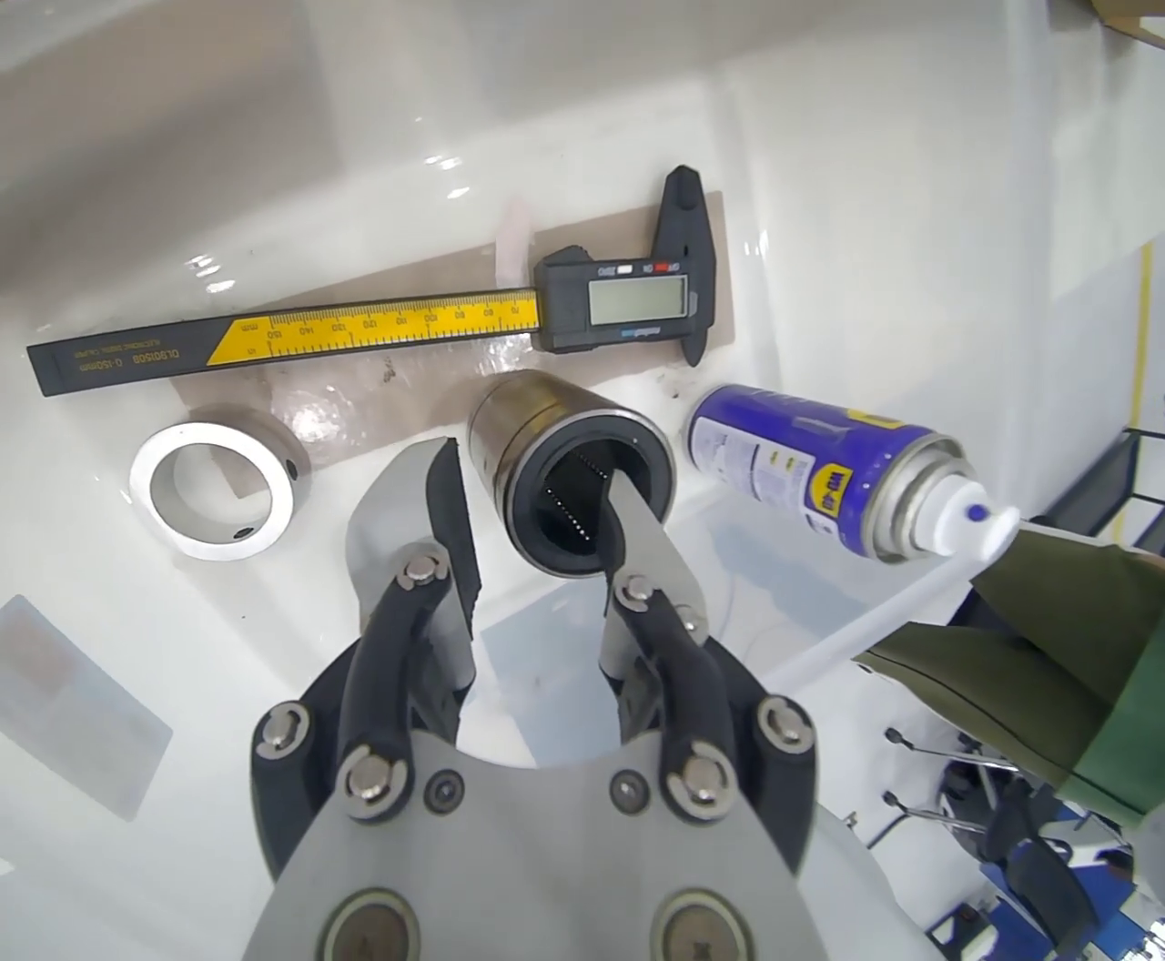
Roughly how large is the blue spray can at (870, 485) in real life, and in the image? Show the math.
Physical span ~ 11.3 cm
Edge pixels: (687, 440), (1017, 522)
Apparent span = sqrt((1017 - 687)**2 + (522 - 440)**2) = 340 px
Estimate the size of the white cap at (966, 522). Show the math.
Physical span ~ 2.5 cm
Edge pixels: (923, 503), (1010, 542)
Apparent span = sqrt((1010 - 923)**2 + (542 - 503)**2) = 95 px
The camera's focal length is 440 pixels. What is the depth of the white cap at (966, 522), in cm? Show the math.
Distance from the camera = focal length * physical span / apparent span = 440 * 2.5 / 95 = 11.6 cm
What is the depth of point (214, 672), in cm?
17.5
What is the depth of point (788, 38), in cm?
16.1
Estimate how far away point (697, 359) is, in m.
0.188
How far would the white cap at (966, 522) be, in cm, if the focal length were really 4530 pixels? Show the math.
Distance from the camera = focal length * physical span / apparent span = 4530 * 2.5 / 95 = 119.2 cm
